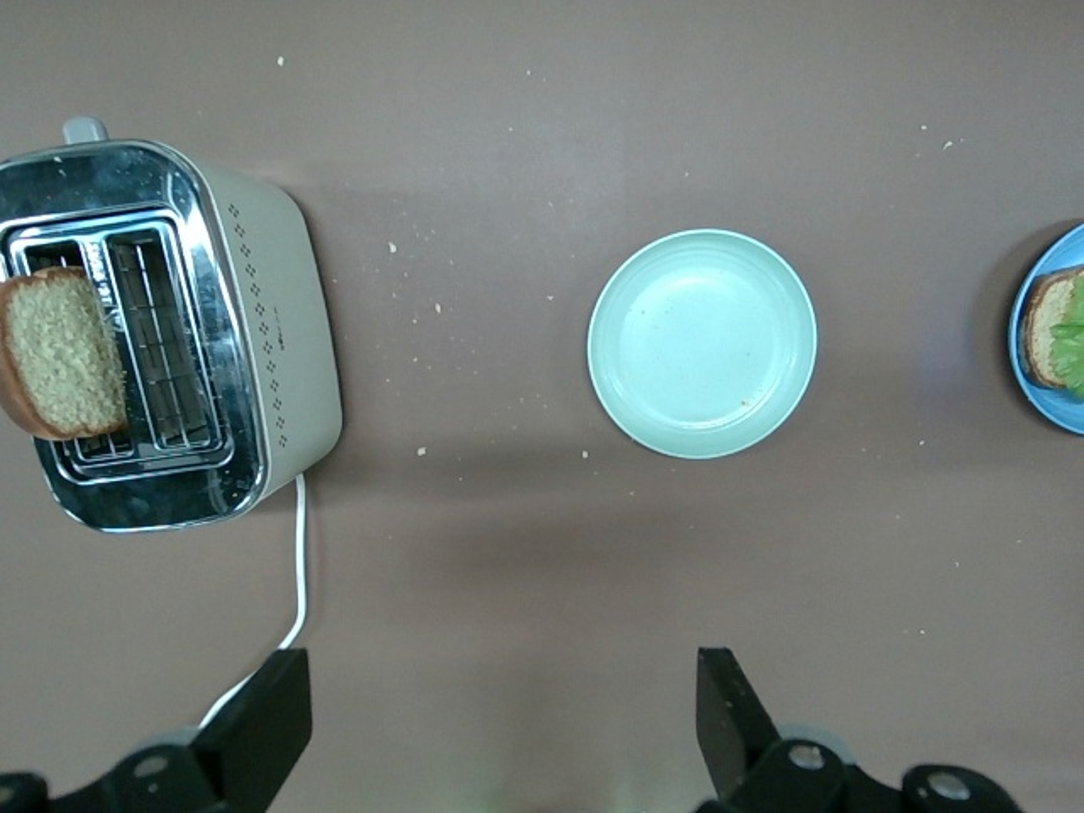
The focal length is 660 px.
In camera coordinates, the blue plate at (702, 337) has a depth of 22.8in.
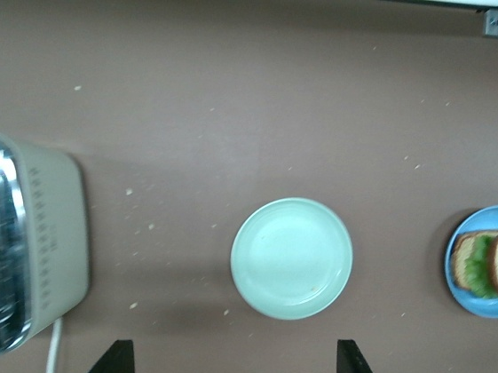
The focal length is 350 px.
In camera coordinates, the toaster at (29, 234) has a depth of 14.7in.
